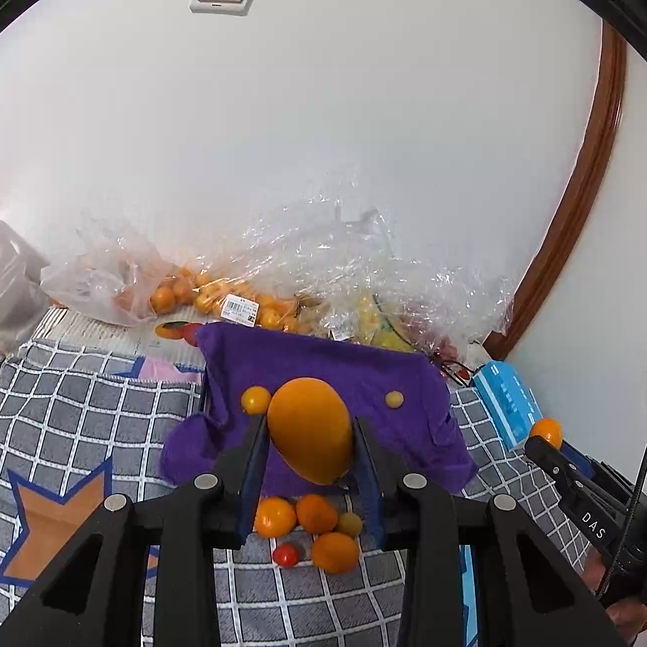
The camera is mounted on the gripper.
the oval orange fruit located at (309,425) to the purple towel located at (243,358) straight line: 304mm
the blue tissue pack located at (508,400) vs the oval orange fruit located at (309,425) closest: The oval orange fruit
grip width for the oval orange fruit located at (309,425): 30mm
